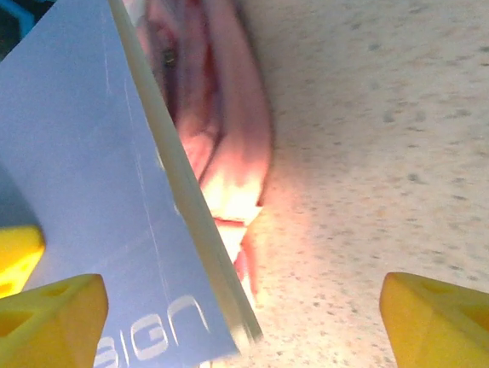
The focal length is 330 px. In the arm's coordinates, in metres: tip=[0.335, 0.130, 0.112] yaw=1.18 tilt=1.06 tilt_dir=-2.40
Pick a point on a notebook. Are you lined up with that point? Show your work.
Notebook: pixel (72, 146)
Where the gripper would land if lowered vertically: (440, 233)
Gap right in the image ~ -0.111 m
Gap up in the image ~ 0.040 m
Image right, in the arm's axes = (cos(yaw), sin(yaw)) = (cos(1.18), sin(1.18)) = (0.381, 0.925)
Image up, in the arm's axes = (-sin(yaw), cos(yaw)) = (-0.925, 0.381)
Move = gap right * image right + gap up * image up = -0.111 * (0.381, 0.925) + 0.040 * (-0.925, 0.381) = (-0.079, -0.087) m
Goal = tip + move = (0.335, 0.130) + (-0.079, -0.087) = (0.256, 0.043) m
Length of the move = sqrt((-0.079)**2 + (-0.087)**2) = 0.118 m
Lined up (within 0.02 m)? 0.118 >= 0.02, so no
